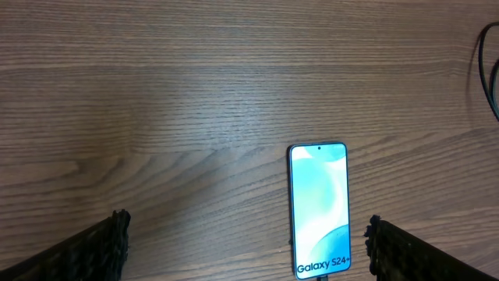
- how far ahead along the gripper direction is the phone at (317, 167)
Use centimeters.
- around 18.2 cm
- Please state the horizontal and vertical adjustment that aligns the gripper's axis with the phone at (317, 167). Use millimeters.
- right: 79 mm and down: 86 mm
